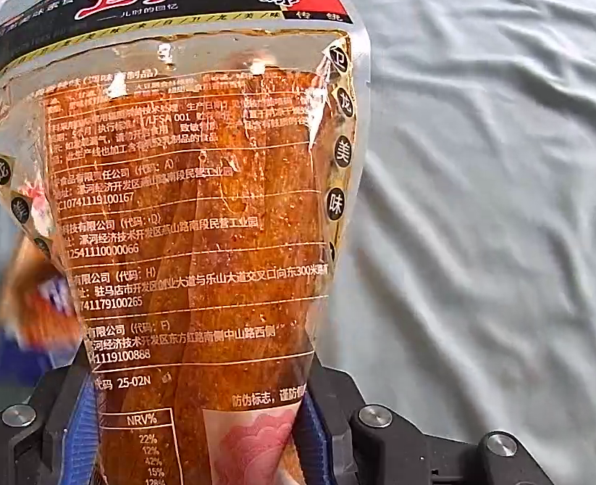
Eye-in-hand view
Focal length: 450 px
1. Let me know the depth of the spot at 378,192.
about 29.9cm
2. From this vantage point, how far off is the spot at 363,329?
about 25.8cm
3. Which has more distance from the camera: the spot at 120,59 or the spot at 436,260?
the spot at 436,260
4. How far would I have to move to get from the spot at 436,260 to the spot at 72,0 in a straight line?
about 23.9cm
